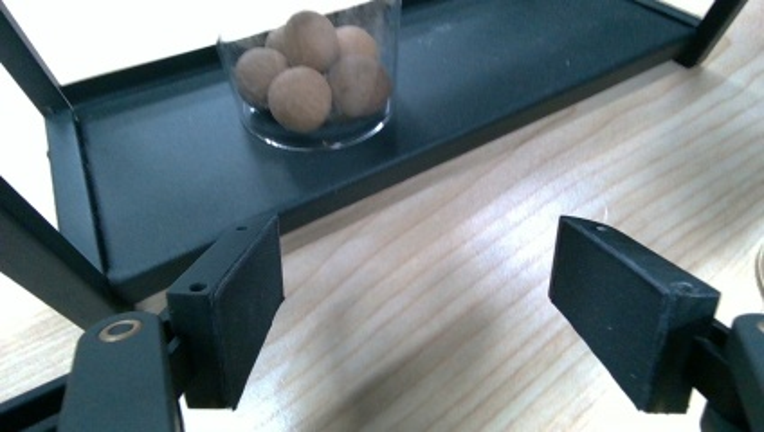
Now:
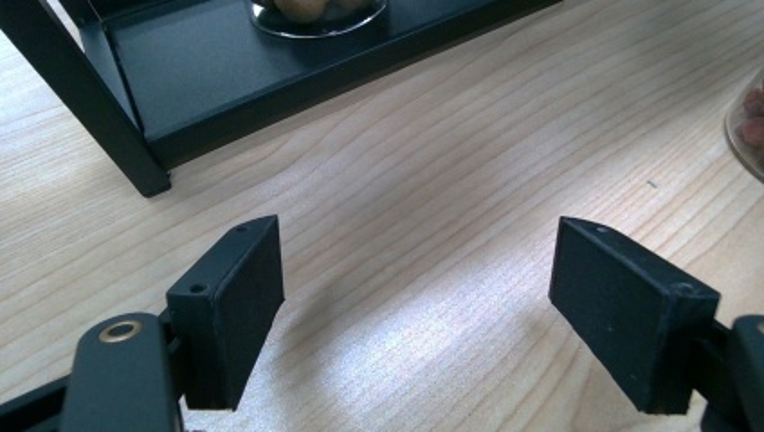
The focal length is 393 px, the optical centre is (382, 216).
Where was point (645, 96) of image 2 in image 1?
[669, 230]
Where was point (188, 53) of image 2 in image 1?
[168, 159]
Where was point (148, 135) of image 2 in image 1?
[112, 275]
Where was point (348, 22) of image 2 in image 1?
[353, 133]
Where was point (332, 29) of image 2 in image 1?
[335, 141]
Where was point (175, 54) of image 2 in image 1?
[154, 161]
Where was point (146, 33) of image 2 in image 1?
[123, 129]
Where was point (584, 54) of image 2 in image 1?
[601, 174]
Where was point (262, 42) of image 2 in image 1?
[254, 151]
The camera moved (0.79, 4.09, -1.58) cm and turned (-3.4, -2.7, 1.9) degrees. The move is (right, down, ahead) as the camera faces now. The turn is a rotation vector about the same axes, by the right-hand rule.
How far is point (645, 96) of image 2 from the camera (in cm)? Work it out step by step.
Same point in image 1: (669, 230)
Lens distortion: small
With the camera's turn undone = (669, 230) rotated by (3.4, 2.7, -1.9) degrees = (698, 197)
Disparity in y = 197 − 96 = 101 px
Pixels from centre = 197 − 216 = -19 px
Depth = (focal length × move down − pixels from centre × move ahead) ÷ disparity = (393 × 4.09 − (-19) × (-1.58)) ÷ 101 = (1607.37 − 30.02) ÷ 101 = 1577.35 ÷ 101 = 15.6 cm
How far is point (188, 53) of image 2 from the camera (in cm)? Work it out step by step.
Same point in image 1: (168, 159)
Lens distortion: small
With the camera's turn undone = (168, 159) rotated by (3.4, 2.7, -1.9) degrees = (187, 143)
Disparity in y = 143 − 53 = 90 px
Pixels from centre = 143 − 216 = -73 px
Depth = (focal length × move down − pixels from centre × move ahead) ÷ disparity = (393 × 4.09 − (-73) × (-1.58)) ÷ 90 = (1607.37 − 115.34) ÷ 90 = 1492.03 ÷ 90 = 16.6 cm
